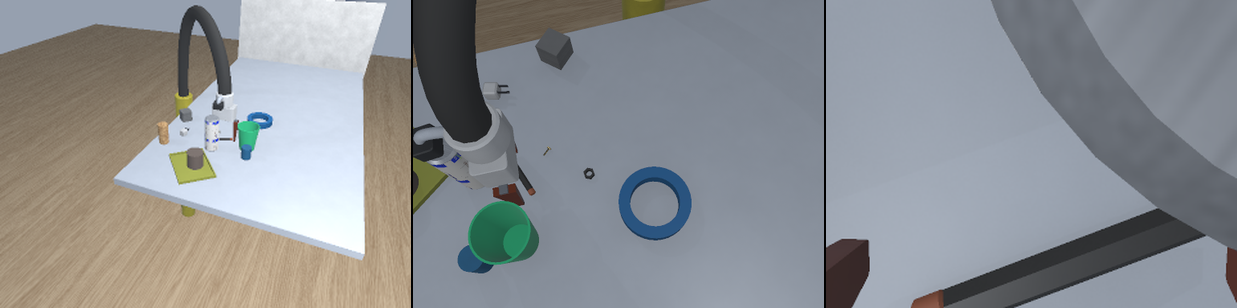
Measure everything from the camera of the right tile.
what depth is the spot at pixel <1134, 307> at -> Around 0.178 meters.
distance camera the spot at pixel <904, 262> -> Around 0.179 meters.
The can at <1235, 23> or the pencil at <1048, 272>: which one is farther away from the camera? -> The pencil.
